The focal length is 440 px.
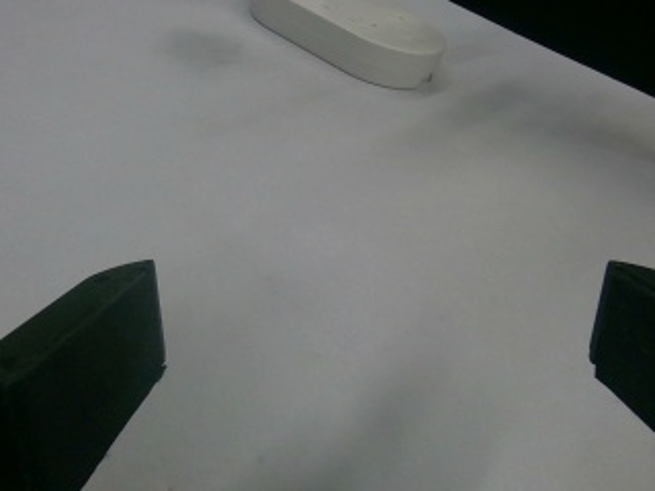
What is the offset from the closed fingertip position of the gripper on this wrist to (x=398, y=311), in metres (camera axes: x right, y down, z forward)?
(0.018, 0.022, 0.078)

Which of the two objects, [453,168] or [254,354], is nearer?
[254,354]

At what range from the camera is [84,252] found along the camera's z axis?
174 mm

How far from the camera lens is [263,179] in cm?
23.0

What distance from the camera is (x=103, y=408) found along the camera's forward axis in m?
0.073

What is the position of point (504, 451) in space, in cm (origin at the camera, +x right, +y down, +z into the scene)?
(6.3, 7.4, 15.7)

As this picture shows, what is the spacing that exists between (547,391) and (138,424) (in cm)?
15.4

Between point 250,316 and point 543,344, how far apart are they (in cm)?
13.0

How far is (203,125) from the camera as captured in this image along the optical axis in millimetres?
251

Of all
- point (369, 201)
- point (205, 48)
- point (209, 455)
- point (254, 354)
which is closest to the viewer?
point (209, 455)

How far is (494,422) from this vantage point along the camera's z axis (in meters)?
0.164

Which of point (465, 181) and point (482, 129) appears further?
point (482, 129)

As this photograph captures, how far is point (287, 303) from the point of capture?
18.0 cm

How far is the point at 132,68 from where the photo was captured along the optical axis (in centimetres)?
27.6

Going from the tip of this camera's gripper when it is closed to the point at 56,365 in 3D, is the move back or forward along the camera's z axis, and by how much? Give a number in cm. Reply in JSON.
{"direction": "back", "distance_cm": 5.0}

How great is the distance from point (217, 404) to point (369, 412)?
52 mm

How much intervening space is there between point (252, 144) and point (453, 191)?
0.396 ft

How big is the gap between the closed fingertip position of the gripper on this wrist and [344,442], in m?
0.068

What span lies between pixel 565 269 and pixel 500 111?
0.175 metres

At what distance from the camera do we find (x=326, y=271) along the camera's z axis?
7.76 inches

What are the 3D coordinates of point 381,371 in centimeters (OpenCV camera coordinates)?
(2.1, 4.8, 16.8)

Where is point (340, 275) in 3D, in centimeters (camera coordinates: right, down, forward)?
(0.6, 1.3, 19.7)

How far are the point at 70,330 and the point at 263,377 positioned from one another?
97 millimetres

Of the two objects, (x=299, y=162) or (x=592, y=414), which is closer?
(x=592, y=414)

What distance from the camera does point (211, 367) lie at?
0.505 feet

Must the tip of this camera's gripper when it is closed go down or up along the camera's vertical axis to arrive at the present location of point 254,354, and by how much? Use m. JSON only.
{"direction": "down", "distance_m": 0.033}

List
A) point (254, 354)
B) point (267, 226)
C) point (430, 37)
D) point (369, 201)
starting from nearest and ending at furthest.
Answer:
point (254, 354), point (267, 226), point (369, 201), point (430, 37)
